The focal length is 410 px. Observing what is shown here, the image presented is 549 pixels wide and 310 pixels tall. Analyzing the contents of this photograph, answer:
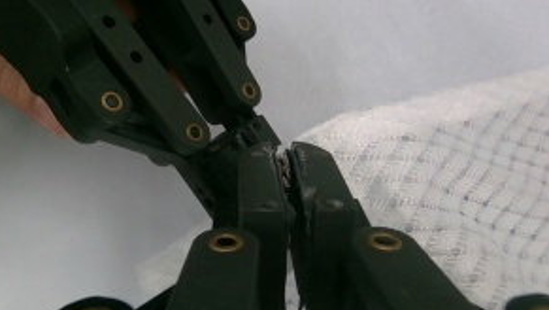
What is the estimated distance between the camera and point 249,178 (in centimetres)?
8.6

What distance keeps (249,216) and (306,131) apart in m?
0.11

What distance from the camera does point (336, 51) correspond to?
0.691 ft

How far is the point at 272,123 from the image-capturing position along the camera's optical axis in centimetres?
19.6

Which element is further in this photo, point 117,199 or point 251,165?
point 117,199

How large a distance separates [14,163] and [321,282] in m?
0.21

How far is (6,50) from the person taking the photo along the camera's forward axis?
0.10 meters

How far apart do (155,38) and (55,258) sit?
11.7cm

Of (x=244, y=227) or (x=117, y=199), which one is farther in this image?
(x=117, y=199)

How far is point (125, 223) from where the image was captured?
0.19m

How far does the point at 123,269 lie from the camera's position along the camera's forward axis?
0.17 meters

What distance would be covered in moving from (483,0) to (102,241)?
0.708 ft

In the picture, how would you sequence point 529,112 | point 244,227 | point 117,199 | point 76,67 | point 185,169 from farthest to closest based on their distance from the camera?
1. point 117,199
2. point 529,112
3. point 185,169
4. point 76,67
5. point 244,227

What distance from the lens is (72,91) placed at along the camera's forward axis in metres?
0.10

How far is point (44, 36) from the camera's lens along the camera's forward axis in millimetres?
96

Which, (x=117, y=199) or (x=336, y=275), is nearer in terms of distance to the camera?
(x=336, y=275)

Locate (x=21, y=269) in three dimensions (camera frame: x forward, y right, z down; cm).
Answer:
(18.7, -12.0, 5.4)

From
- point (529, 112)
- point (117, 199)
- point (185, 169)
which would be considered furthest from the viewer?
point (117, 199)

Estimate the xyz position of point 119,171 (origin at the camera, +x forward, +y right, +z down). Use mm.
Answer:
(203, -78, 8)

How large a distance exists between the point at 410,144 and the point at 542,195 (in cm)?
4.9

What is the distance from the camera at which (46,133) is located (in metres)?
0.23

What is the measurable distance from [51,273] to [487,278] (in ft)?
0.58

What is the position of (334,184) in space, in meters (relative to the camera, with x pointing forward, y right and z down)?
(0.083, 0.012, 0.006)
